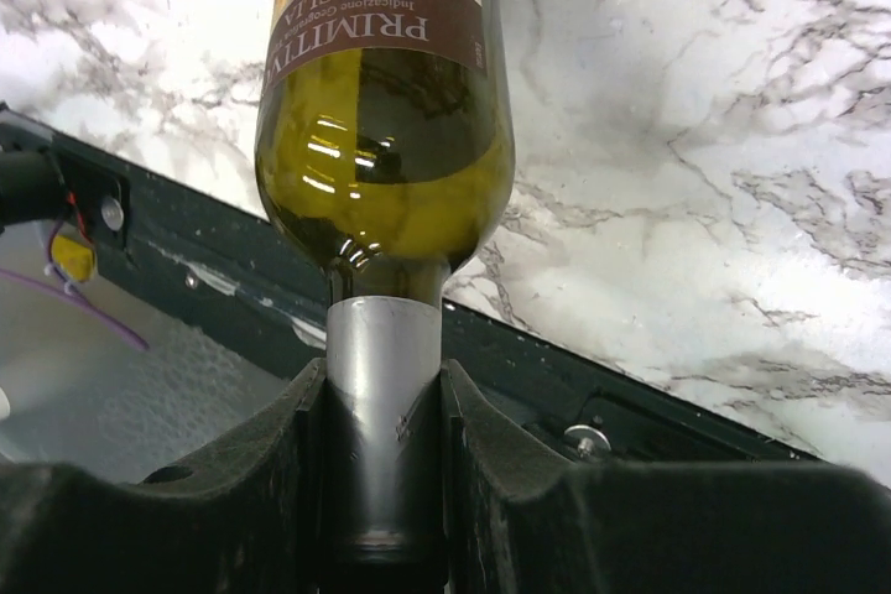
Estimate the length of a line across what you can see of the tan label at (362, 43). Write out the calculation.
Actual size ≈ 5.5 cm
Endpoints: (270, 43), (483, 43)
Size in the image = 483 - 270 = 213 px
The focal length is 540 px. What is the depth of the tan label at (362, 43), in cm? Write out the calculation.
Distance from the camera = focal length × actual size / size in the image = 540 × 5.5 / 213 = 13.9 cm
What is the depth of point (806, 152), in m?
0.23
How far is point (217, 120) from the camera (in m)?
0.39
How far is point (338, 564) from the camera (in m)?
0.11
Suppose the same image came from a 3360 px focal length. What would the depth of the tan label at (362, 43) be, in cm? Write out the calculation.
Distance from the camera = focal length × actual size / size in the image = 3360 × 5.5 / 213 = 86.8 cm
